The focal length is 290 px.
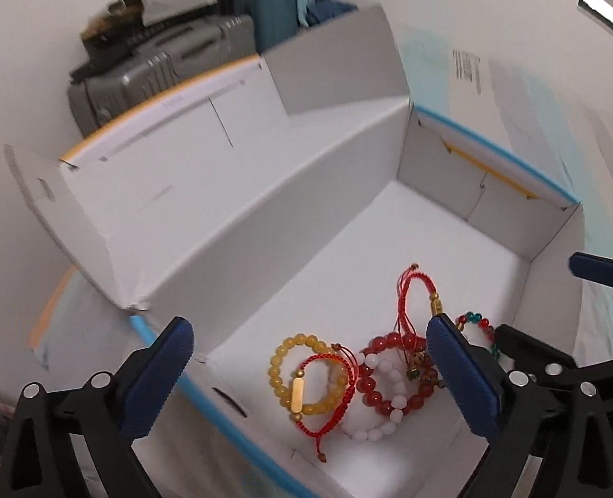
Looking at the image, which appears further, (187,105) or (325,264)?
(187,105)

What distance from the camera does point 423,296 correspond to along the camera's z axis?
0.27 metres

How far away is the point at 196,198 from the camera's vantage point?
1.147ft

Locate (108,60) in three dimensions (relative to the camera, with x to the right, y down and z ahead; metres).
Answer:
(-0.377, -0.353, 0.364)

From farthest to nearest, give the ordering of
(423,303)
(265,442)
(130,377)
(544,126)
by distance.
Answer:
(544,126) → (423,303) → (265,442) → (130,377)

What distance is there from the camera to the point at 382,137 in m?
0.28

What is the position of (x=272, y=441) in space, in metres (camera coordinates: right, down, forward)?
(-0.023, 0.130, 0.164)

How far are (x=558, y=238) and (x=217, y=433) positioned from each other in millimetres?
391

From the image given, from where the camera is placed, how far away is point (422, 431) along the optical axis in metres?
0.20

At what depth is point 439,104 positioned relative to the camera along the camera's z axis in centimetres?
54.3

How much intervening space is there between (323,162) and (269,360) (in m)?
0.17

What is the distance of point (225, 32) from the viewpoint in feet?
1.66

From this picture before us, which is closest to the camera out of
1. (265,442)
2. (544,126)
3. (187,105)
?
(265,442)

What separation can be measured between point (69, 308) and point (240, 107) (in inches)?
14.42

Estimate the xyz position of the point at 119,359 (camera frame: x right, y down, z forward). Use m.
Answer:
(-0.180, 0.107, 0.222)

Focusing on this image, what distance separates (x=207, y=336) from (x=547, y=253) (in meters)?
0.36

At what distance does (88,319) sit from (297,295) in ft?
0.77

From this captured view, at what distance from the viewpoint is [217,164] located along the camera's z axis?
0.38 meters

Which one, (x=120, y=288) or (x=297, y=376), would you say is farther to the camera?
(x=297, y=376)

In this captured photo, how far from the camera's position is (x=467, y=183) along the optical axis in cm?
29.6

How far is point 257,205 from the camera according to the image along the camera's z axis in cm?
18.9

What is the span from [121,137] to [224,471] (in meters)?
0.38

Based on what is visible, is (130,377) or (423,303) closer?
(130,377)
